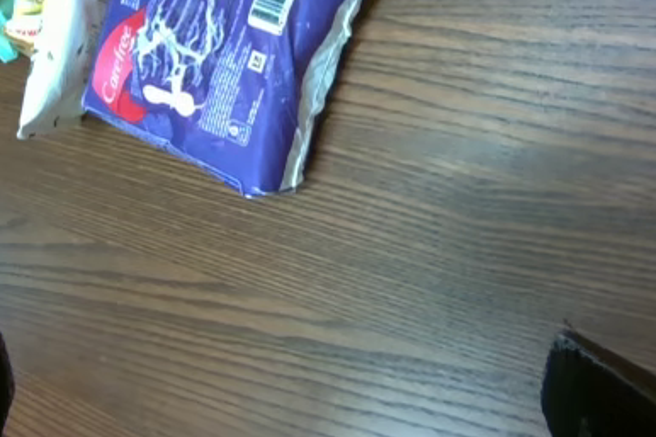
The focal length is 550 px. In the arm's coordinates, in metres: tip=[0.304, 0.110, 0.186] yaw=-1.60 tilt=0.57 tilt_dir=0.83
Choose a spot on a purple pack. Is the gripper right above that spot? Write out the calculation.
Purple pack: at (220, 34)
Spot straight below the gripper: (450, 206)
Error right in the image ≈ -0.097 m
Error up in the image ≈ 0.081 m
Image right, in the arm's axes = (cos(yaw), sin(yaw)) = (cos(-1.60), sin(-1.60)) = (-0.029, -1.000)
Image up, in the arm's axes = (-sin(yaw), cos(yaw)) = (1.000, -0.029)
Move = error right · image right + error up · image up = -0.097 · (-0.029, -1.000) + 0.081 · (1.000, -0.029) = (0.084, 0.095) m
Goal = tip + move = (0.304, 0.110) + (0.084, 0.095) = (0.388, 0.205) m
Length of the move = √(0.084² + 0.095²) = 0.127 m
Lined up (within 0.02 m)? 0.127 ≥ 0.02, so no
